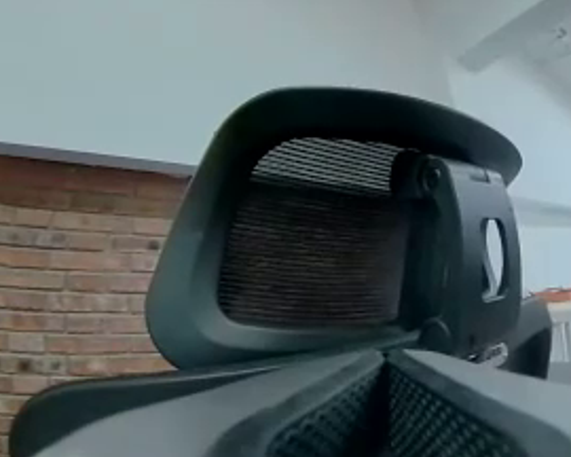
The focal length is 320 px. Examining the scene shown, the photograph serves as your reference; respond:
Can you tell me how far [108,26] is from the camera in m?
0.898

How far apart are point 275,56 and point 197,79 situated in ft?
1.055

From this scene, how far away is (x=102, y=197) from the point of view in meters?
0.942

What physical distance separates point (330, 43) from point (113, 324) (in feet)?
4.302

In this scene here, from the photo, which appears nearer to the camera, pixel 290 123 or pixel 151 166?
pixel 290 123

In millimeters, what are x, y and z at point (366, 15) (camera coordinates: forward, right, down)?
(1350, 364, -1070)

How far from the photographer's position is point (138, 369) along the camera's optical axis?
0.912 meters

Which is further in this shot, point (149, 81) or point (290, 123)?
point (149, 81)

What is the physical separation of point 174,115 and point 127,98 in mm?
151

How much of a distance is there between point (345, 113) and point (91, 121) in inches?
37.77

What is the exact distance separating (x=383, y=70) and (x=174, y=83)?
0.943 m

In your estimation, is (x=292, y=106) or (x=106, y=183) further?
(x=106, y=183)

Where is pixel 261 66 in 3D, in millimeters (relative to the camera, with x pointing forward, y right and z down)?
(1097, -110, -586)

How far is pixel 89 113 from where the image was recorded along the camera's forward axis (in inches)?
34.48

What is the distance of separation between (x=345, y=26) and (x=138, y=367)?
1.544 metres

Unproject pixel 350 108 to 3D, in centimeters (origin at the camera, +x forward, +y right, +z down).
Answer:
(16.9, 3.5, -6.8)

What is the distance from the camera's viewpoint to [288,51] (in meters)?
1.149

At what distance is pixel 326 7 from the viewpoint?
125.5 cm

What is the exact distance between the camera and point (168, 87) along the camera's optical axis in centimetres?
96.8

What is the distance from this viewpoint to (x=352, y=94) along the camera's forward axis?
164 mm

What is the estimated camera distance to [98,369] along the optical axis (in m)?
0.874
